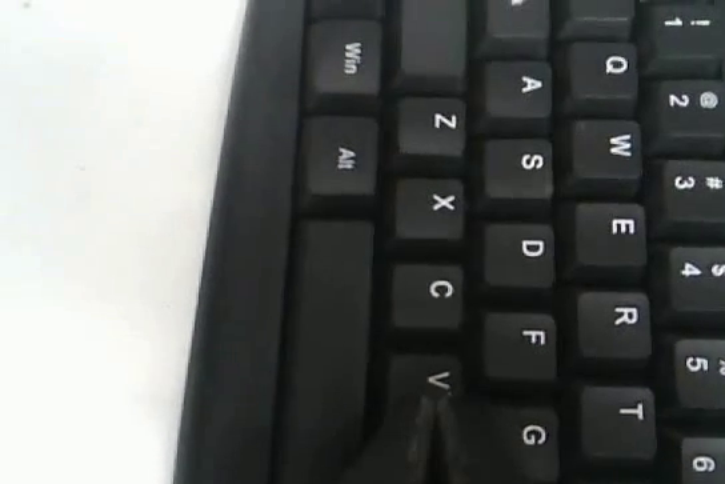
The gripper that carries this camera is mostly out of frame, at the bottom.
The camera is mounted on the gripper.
Relative to where the hand is now, is the keyboard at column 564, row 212 left or right?
Answer: Right.
Forward distance along the gripper's axis, fingertips to the keyboard? No need to be exact.
Answer: 4 cm.
